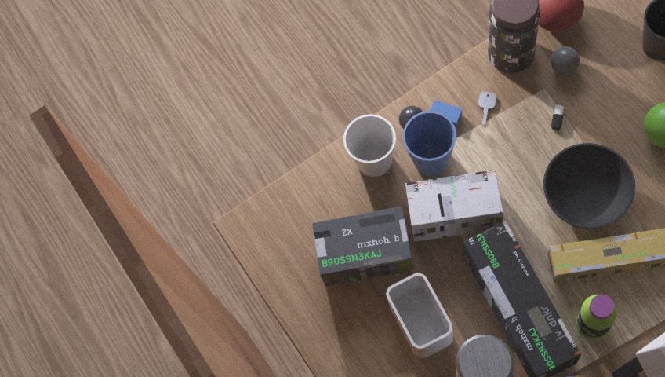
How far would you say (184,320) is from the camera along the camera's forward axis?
107.7cm

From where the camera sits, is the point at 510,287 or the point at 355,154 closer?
the point at 510,287

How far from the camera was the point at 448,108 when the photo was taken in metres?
1.599

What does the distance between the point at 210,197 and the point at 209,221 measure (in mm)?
52

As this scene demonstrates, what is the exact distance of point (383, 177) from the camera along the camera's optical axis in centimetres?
159.4

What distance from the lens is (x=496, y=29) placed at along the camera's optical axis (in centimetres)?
151.6

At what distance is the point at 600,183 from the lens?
1.545 metres

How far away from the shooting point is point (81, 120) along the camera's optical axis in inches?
93.27

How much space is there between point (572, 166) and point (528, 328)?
264 millimetres

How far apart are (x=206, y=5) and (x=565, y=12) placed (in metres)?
1.067

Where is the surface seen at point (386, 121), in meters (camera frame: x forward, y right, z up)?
(1.531, 0.076, 0.095)

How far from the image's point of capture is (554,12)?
158.3 cm

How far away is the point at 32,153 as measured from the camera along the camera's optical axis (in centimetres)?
235.5

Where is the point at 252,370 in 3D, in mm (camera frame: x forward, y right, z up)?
(1562, -117, -264)

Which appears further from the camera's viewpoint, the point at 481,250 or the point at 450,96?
the point at 450,96

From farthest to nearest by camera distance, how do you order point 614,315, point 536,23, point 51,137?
point 536,23 → point 614,315 → point 51,137

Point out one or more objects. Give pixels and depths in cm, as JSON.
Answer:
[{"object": "key", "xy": [486, 104], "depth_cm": 160.8}, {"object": "plug", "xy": [557, 118], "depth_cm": 157.8}]

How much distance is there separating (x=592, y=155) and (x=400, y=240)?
0.305m
